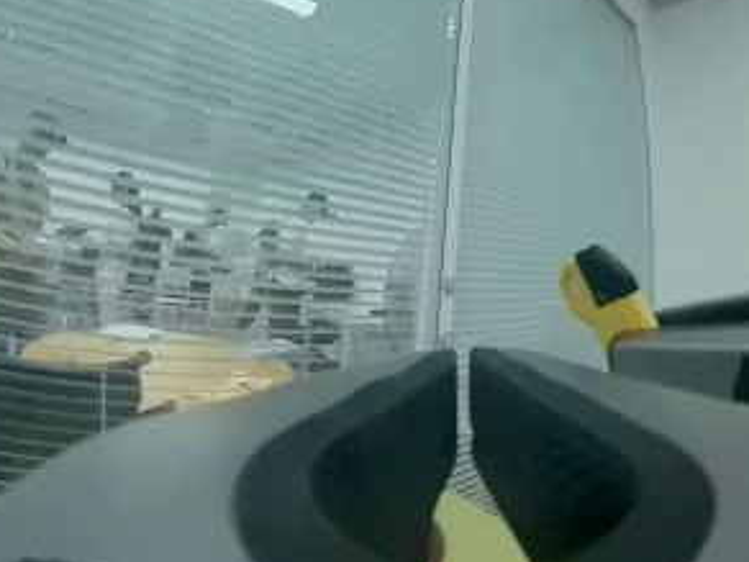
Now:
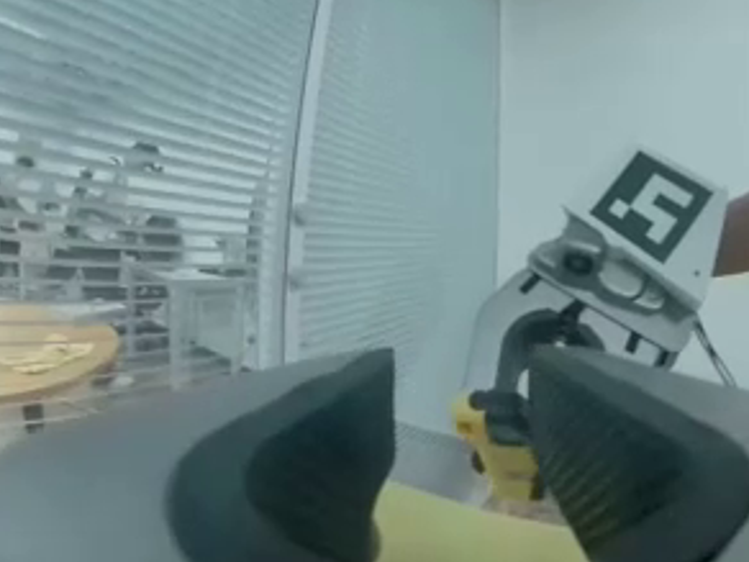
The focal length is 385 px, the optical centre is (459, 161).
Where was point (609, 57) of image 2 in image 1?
out of view
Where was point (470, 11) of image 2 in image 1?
[606, 62]
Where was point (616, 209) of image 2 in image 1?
moved
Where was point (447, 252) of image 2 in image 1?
hidden
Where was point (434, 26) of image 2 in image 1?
[570, 88]
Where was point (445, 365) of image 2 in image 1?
hidden
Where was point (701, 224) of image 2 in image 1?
moved
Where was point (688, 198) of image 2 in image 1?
moved
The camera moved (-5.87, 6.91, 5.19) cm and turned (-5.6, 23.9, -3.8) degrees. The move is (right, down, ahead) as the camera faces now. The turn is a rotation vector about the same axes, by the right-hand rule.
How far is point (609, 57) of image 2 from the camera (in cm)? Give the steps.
Match in image 1: out of view, so can't triangulate
Depth by eye ≈ 165.6 cm
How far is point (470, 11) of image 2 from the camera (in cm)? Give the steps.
Match in image 1: (606, 62)
Lens distortion: too large to triangulate
Depth by eye ≈ 138.5 cm
